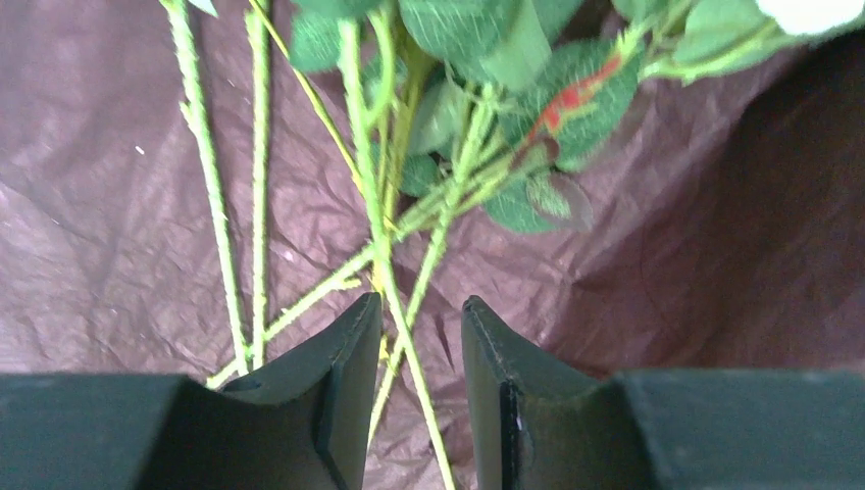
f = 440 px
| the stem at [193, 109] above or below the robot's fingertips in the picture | Above. |
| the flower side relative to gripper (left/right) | Right. |
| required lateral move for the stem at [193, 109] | Left. |
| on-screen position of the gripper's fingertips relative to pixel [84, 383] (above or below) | Above. |
